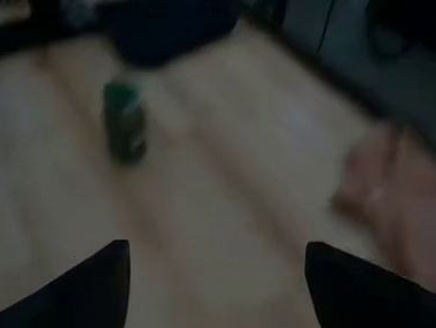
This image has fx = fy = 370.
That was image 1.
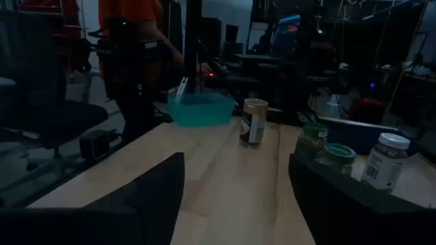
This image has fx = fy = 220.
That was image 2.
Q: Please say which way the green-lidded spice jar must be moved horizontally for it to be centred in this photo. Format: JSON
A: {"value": "left"}
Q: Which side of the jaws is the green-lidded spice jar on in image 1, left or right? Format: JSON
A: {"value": "left"}
